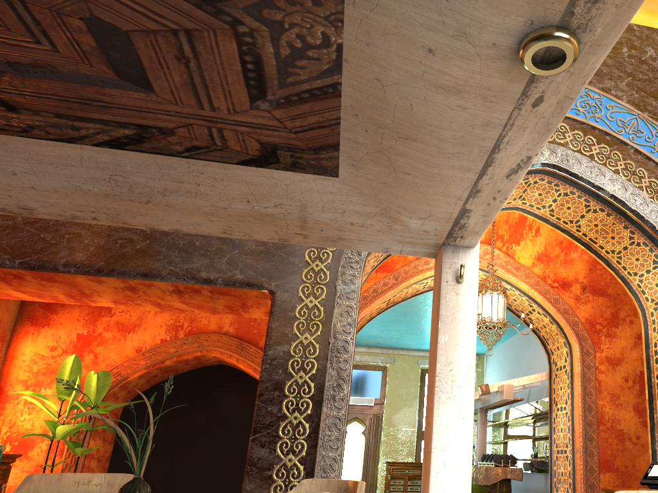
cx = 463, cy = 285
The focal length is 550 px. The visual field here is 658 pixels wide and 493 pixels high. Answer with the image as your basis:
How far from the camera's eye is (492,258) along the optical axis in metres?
8.05

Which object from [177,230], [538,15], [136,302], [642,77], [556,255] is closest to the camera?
[538,15]

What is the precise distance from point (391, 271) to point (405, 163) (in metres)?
6.34

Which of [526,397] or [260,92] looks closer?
[260,92]

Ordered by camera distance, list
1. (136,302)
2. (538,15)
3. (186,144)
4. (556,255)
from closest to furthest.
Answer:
(538,15), (186,144), (136,302), (556,255)

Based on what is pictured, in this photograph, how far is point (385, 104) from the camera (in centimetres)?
200

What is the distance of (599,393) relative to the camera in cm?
877

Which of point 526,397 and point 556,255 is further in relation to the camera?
point 526,397

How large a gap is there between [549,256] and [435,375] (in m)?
6.53

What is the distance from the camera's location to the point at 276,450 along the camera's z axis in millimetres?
4551

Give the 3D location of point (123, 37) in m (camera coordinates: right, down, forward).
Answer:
(-1.10, -0.80, 1.77)

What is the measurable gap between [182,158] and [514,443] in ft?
38.1

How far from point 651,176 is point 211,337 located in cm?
617

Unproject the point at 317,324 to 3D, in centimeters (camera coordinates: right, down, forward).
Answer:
(-129, 35, 494)

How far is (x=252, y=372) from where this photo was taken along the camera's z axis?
7.73 metres

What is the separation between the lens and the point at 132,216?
9.38 ft

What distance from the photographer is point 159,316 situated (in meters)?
7.66

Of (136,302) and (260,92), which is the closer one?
(260,92)

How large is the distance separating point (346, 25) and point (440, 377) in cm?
178

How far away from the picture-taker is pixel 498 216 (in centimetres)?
876

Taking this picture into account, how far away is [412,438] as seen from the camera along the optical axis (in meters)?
15.5

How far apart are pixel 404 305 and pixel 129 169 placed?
9183 mm

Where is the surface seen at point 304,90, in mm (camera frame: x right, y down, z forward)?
(-585, -712, 1999)
